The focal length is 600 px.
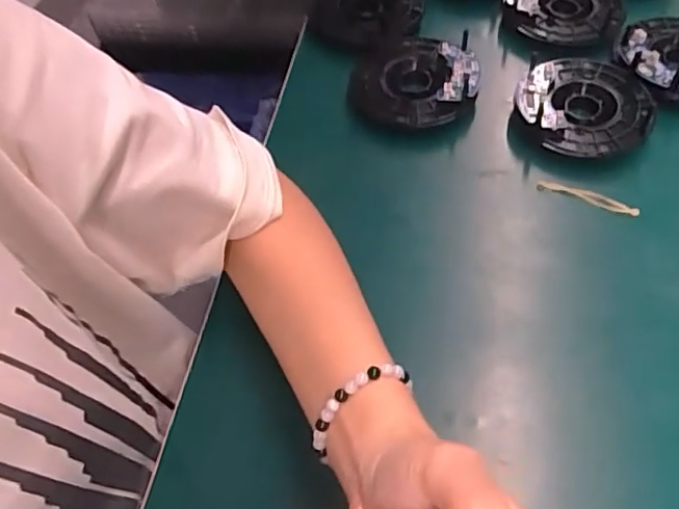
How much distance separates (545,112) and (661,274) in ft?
0.467

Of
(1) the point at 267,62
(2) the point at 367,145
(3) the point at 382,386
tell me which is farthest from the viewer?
(1) the point at 267,62

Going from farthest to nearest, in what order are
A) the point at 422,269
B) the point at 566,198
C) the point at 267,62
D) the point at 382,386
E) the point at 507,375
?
the point at 267,62
the point at 566,198
the point at 422,269
the point at 507,375
the point at 382,386

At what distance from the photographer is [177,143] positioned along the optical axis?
269 mm

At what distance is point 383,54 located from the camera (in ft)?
1.629

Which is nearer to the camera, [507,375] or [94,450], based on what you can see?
[94,450]

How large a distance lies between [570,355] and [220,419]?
0.695 feet

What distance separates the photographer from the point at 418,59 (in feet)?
1.606

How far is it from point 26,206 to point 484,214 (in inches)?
11.32

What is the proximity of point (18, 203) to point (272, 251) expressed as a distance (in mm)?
117

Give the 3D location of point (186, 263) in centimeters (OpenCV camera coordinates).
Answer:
(-8.4, 0.5, 33.8)

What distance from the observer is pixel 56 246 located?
24.6 centimetres

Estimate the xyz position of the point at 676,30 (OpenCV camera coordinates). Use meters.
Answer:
(0.281, -0.187, 0.483)

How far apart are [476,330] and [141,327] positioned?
0.630 feet

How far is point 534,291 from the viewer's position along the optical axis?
14.76 inches

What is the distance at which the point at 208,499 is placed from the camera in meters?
0.349

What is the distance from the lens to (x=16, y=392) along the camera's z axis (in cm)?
21.6

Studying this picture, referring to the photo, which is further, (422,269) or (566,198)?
(566,198)

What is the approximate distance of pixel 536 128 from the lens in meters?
0.433

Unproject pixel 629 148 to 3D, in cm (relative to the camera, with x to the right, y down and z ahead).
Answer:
(21.4, -7.9, 42.8)

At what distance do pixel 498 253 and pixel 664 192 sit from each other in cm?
13.1

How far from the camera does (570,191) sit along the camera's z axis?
420 millimetres

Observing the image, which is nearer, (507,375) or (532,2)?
(507,375)
